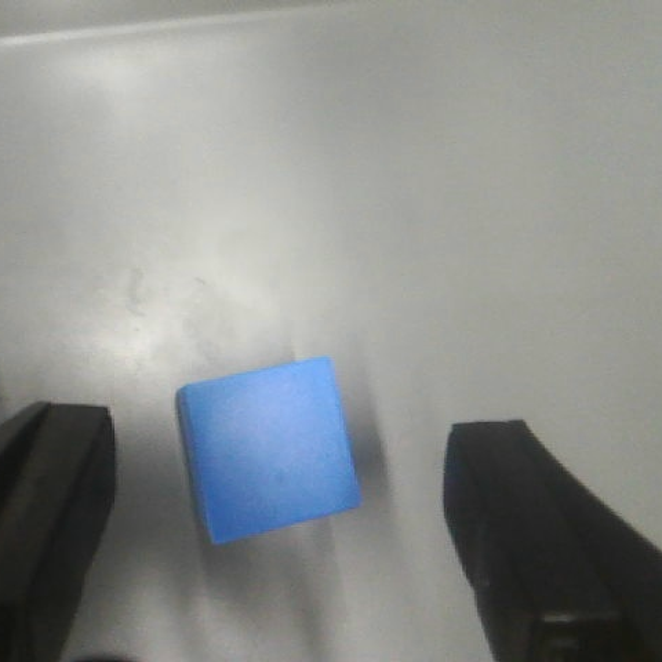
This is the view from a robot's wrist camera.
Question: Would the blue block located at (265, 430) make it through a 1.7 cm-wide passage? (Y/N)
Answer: N

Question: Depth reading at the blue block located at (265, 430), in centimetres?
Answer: 15.5 cm

